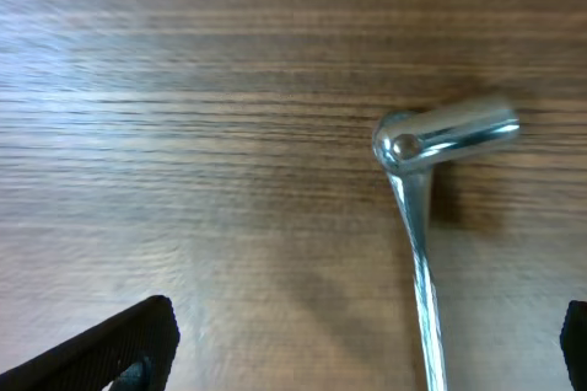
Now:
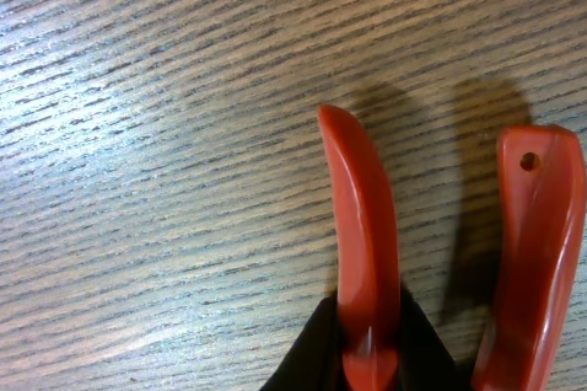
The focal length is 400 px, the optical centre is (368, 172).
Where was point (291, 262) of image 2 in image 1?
out of view
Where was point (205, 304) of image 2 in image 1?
out of view
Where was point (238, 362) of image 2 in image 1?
out of view
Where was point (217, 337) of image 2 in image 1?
out of view
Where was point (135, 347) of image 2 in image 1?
out of view
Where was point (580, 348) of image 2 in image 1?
out of view
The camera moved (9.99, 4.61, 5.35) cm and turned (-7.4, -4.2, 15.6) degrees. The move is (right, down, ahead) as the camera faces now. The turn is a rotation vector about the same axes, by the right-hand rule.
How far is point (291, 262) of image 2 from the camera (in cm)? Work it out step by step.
Same point in image 1: out of view, so can't triangulate
Depth: about 9.1 cm
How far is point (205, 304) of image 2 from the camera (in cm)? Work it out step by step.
Same point in image 1: out of view, so can't triangulate
Depth: about 9.5 cm
